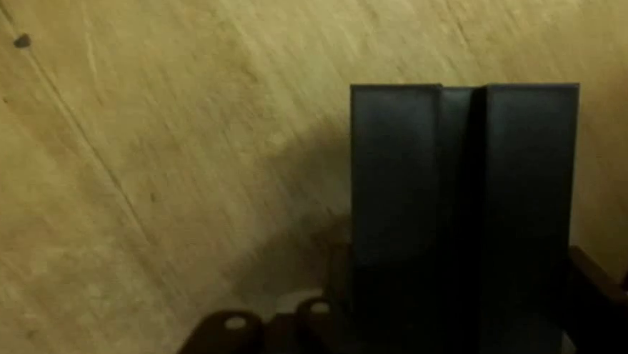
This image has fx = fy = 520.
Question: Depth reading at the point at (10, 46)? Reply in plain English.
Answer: Looks like 0.220 m.

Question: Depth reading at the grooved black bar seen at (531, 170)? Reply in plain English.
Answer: Looks like 0.145 m.

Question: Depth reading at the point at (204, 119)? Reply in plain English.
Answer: Looks like 0.221 m.

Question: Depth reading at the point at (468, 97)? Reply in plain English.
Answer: Looks like 0.153 m.

